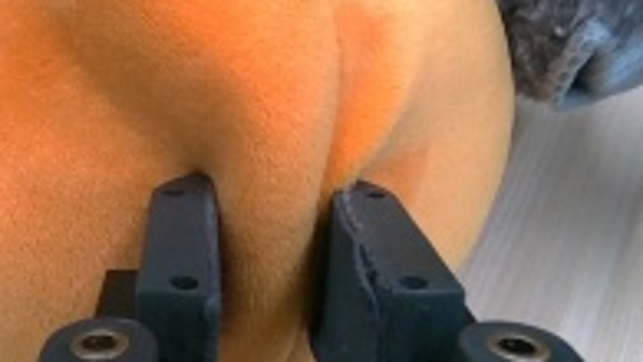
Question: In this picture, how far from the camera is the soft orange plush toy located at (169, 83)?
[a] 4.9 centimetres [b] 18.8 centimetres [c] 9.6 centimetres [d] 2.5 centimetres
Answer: c

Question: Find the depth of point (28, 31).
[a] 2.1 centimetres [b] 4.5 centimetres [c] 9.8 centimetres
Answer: c

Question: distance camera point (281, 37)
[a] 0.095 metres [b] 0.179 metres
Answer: a

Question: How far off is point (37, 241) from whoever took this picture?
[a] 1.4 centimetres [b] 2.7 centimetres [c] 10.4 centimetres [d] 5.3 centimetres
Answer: c

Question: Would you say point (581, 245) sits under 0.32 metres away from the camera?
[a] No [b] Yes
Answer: b

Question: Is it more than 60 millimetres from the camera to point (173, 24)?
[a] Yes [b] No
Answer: a

